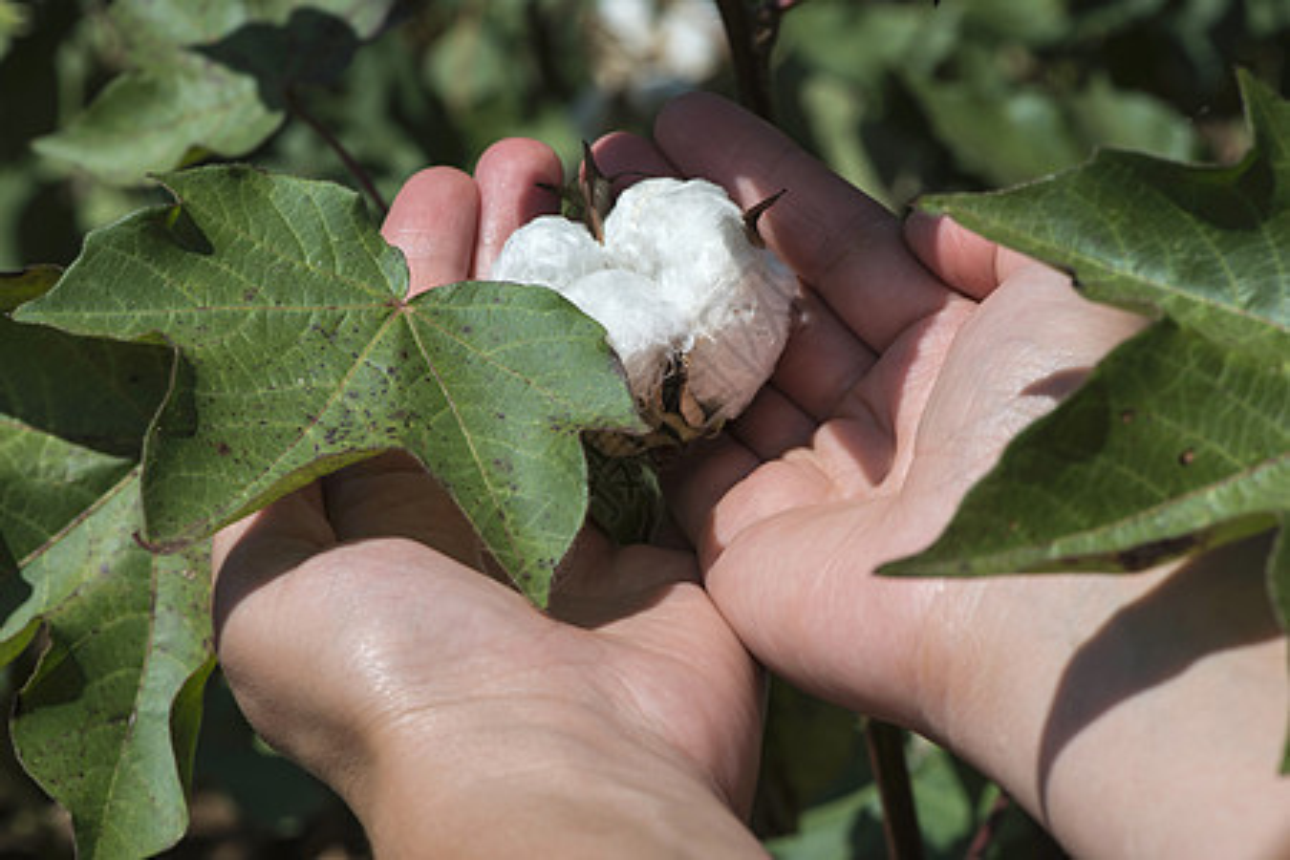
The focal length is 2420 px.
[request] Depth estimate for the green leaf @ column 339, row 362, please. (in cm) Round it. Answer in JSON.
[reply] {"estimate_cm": 48}
